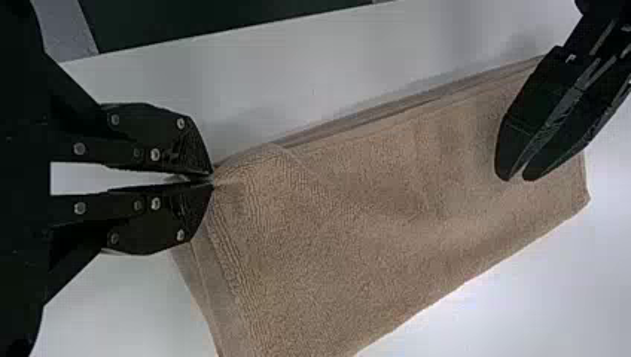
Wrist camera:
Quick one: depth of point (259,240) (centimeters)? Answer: 21.6 cm.
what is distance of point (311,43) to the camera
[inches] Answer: 9.2 in.
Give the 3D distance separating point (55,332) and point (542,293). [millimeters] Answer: 448 mm.
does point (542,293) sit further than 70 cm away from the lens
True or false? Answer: False.
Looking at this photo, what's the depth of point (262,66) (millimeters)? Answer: 222 mm.
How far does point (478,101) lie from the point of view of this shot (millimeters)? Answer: 282 mm.
